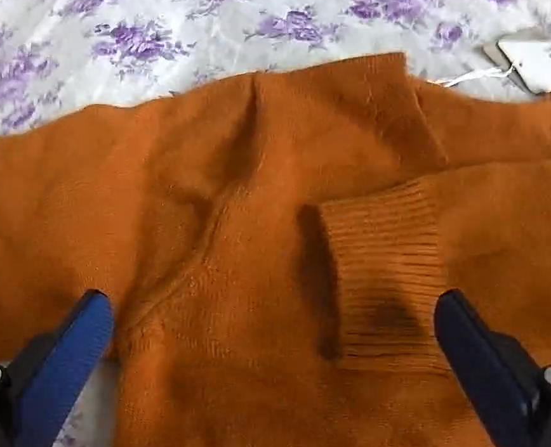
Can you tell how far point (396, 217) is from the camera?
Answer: ~13.7 centimetres.
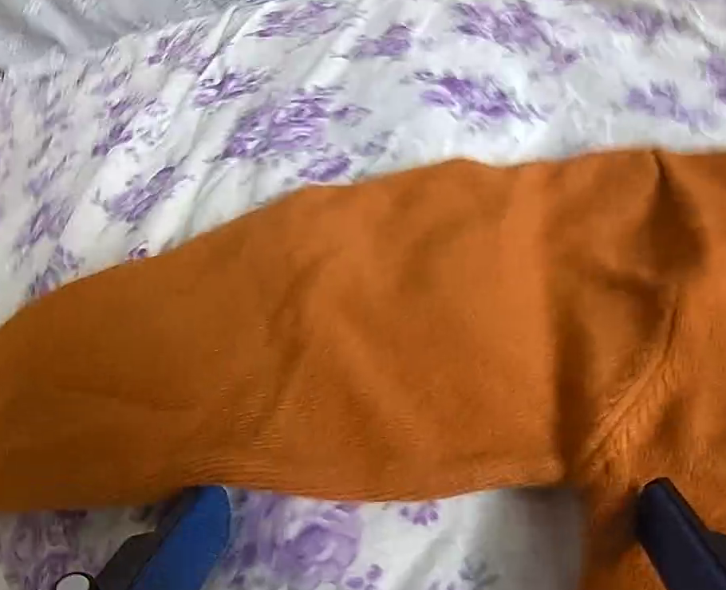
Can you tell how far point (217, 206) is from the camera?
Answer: ~19.5 centimetres.
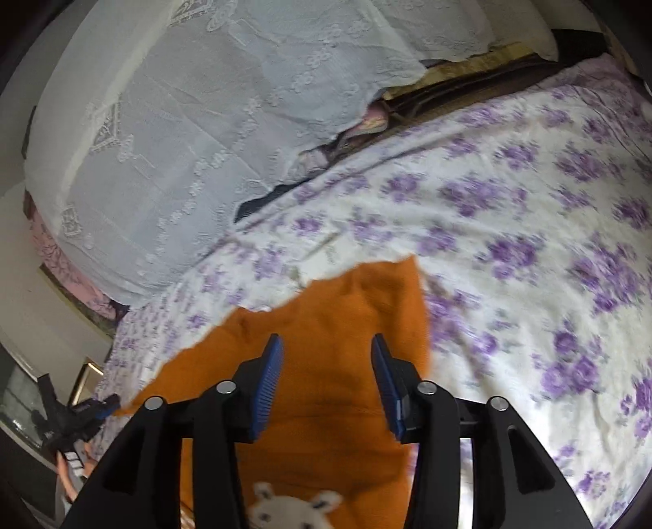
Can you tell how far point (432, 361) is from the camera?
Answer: ~15.2 centimetres.
